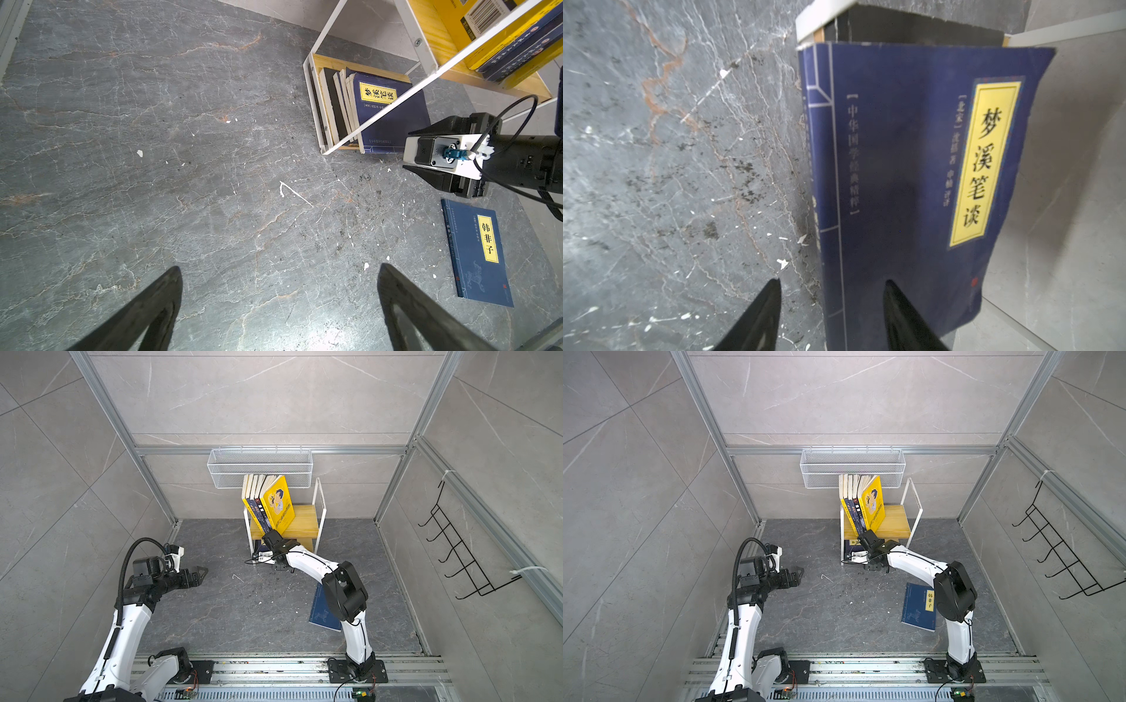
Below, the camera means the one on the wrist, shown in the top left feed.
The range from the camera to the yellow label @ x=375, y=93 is 35.4 cm.
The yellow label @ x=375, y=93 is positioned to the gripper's right.
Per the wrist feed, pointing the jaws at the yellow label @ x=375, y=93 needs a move up.
